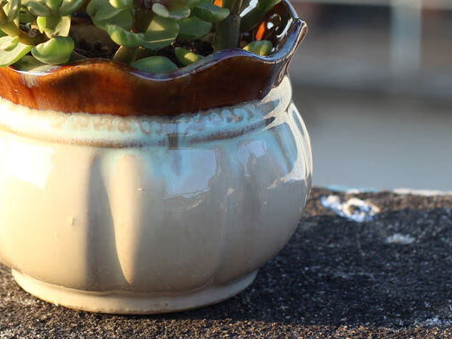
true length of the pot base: 82 mm
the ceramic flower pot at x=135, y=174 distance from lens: 513 mm
